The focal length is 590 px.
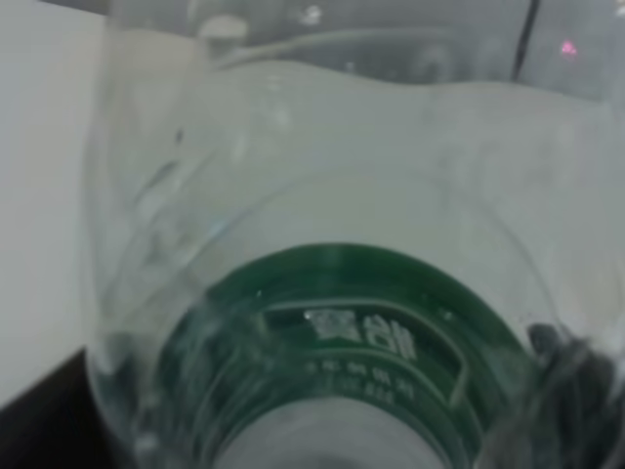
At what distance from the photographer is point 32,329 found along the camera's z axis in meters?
0.151

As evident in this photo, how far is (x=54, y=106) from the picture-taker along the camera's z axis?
0.798 ft

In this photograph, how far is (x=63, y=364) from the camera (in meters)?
0.106

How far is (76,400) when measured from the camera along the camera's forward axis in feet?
0.370

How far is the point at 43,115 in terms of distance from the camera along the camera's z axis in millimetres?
238

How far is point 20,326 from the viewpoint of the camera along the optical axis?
15.1 cm

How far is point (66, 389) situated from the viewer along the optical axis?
0.362 feet

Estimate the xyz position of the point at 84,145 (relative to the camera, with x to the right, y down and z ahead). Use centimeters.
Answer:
(-8.5, -3.5, 22.4)

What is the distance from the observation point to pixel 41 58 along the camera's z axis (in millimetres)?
278

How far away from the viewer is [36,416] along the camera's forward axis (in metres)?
0.099
